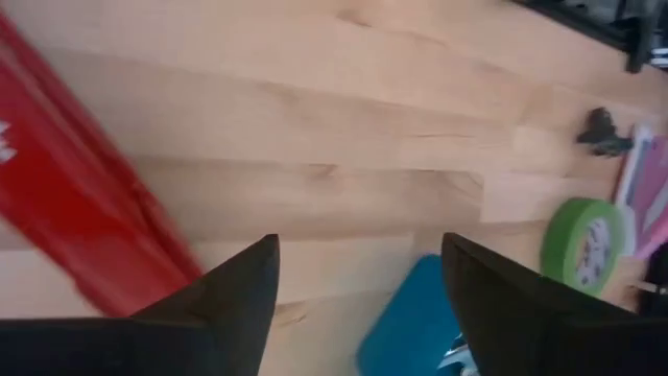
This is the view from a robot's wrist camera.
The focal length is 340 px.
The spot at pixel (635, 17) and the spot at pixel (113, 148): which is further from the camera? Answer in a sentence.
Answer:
Comparing how far the spot at pixel (635, 17) and the spot at pixel (113, 148) are from the camera, the farther is the spot at pixel (635, 17).
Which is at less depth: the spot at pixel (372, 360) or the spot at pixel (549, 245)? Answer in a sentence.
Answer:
Of the spot at pixel (372, 360) and the spot at pixel (549, 245), the lower depth value goes to the spot at pixel (372, 360).
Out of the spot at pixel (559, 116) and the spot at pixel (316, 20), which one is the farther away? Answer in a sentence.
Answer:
Of the spot at pixel (559, 116) and the spot at pixel (316, 20), the one sitting further away is the spot at pixel (559, 116).
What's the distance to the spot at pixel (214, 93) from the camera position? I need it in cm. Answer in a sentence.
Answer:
The spot at pixel (214, 93) appears at a camera distance of 18.4cm.
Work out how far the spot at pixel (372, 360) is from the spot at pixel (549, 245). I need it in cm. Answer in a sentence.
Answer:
The distance of the spot at pixel (372, 360) from the spot at pixel (549, 245) is about 24.5cm.
